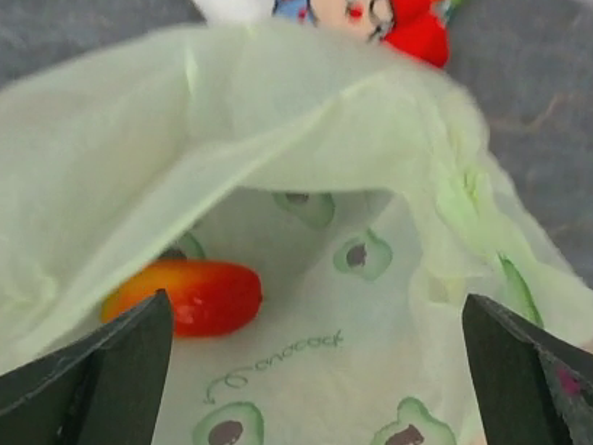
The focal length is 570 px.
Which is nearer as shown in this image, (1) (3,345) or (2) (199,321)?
(1) (3,345)

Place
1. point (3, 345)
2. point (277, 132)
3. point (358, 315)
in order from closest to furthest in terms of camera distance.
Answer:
point (3, 345)
point (277, 132)
point (358, 315)

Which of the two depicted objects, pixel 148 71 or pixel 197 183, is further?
pixel 148 71

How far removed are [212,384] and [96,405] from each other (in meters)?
0.29

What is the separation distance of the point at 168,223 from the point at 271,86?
0.397ft

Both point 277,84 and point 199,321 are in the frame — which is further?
point 199,321

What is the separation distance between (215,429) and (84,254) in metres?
0.15

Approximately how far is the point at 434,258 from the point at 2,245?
20.6 centimetres

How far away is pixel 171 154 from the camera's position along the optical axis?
1.077ft

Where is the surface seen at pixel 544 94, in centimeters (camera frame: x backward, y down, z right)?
(-49.6, -11.4, 22.1)

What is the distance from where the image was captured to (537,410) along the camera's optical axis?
97 millimetres

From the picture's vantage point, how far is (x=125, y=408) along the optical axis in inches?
4.54

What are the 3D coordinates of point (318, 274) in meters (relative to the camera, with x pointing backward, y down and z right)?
(-0.444, 0.041, 0.017)

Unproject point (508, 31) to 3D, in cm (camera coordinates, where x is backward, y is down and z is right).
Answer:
(-50.5, -17.3, 19.2)

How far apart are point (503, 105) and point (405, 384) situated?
0.30 m

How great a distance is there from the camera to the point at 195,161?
26.3cm

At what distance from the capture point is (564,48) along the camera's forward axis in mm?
505

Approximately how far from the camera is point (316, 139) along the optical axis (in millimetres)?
298

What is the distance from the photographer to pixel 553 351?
0.328 feet

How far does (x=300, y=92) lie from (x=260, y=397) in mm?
193

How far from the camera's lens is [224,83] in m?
0.34

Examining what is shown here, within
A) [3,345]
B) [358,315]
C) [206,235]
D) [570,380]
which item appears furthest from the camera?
[206,235]

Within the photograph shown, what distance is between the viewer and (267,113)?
0.32 meters
